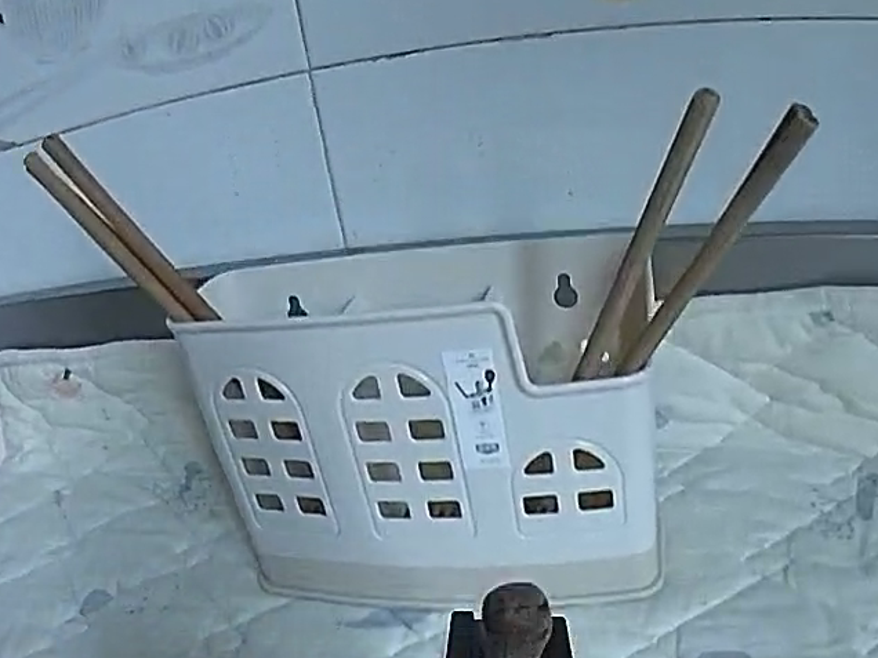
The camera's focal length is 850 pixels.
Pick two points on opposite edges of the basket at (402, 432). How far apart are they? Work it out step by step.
Actual span ≈ 15.8 cm
Edges: (399, 251), (436, 608)
Apparent span = √((436 − 399)² + (608 − 251)²) = 359 px
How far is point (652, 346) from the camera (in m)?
0.302
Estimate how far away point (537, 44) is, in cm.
40.8
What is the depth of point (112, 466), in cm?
52.9
